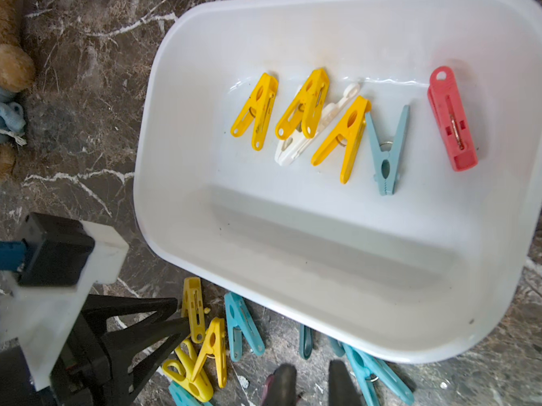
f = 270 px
(1) Imagine the robot picked up the teal clothespin near 237,314 and placed it at the red clothespin near 445,100. Would it have moved the object closer to the camera or farther from the camera?
[1] farther
[2] closer
Solution: [2] closer
(2) in the image, relative to the red clothespin near 445,100, is the teal clothespin near 237,314 left or right?
[1] left
[2] right
Solution: [1] left
(3) Are the parallel jaws to the left of the white storage box near 396,272?
[1] No
[2] Yes
Solution: [2] Yes
